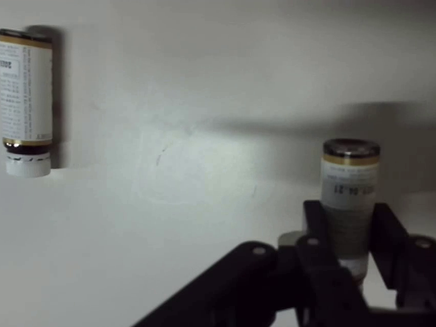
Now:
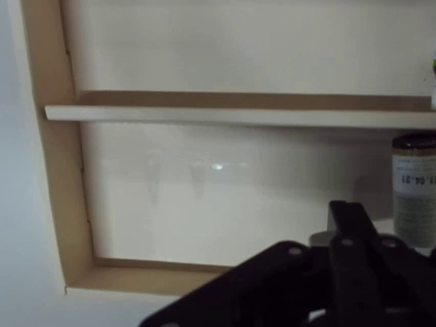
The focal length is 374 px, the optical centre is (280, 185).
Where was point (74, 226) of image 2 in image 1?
out of view
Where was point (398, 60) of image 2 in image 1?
out of view
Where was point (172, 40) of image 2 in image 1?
out of view
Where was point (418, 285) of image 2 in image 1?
on the gripper
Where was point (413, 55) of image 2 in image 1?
out of view
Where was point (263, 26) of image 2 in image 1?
out of view
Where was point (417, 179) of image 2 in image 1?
moved
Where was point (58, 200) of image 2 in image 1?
out of view
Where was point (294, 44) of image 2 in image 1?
out of view
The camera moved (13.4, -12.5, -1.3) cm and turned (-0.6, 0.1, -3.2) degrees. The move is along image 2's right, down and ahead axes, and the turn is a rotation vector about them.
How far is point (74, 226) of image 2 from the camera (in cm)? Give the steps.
Match in image 1: out of view, so can't triangulate
Estimated depth ~ 19.9 cm
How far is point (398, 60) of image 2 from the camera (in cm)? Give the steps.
Match in image 1: out of view, so can't triangulate
Estimated depth ~ 17.1 cm
